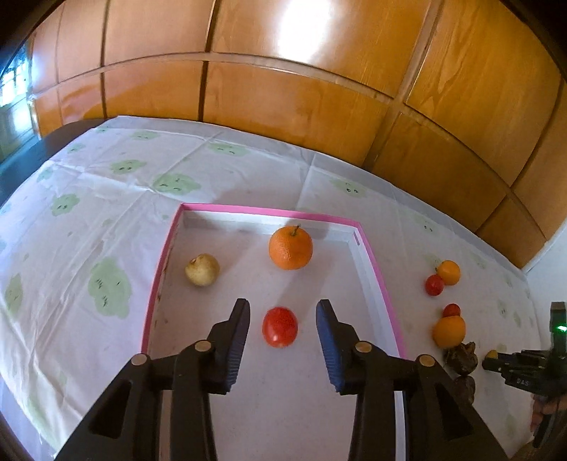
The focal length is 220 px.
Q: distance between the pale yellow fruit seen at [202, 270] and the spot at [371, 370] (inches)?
5.2

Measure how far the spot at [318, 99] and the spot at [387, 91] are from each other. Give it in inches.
5.2

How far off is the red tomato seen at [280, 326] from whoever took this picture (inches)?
5.6

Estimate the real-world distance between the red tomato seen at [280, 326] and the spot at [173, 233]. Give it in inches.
4.6

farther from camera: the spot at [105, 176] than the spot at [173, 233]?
Yes

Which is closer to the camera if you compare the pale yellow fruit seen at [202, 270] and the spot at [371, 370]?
spot at [371, 370]

